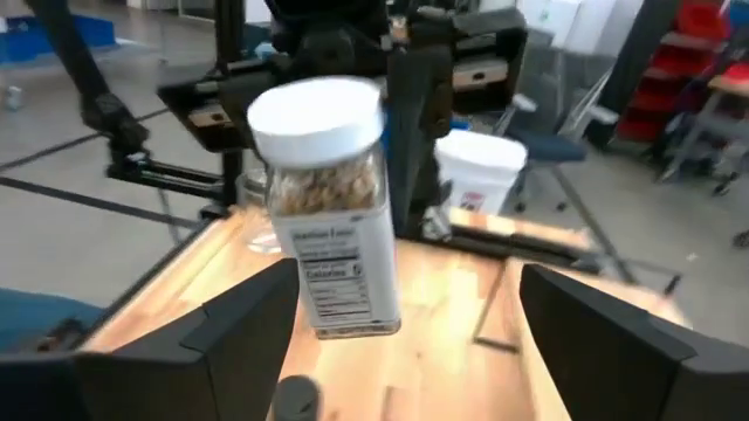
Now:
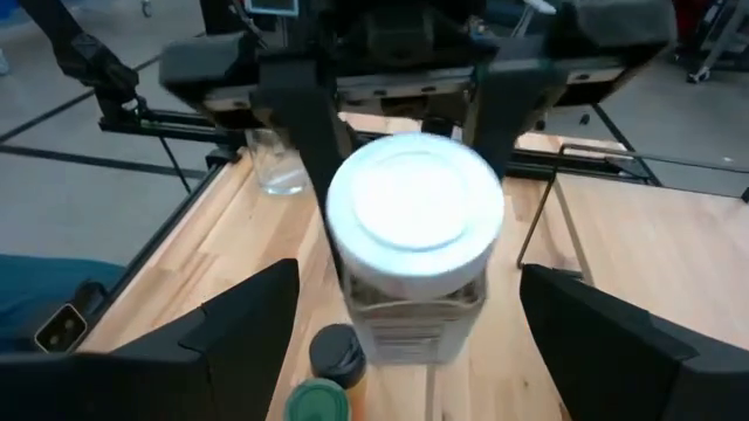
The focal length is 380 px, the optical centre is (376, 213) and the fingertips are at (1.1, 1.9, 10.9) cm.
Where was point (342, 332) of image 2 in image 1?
[304, 383]
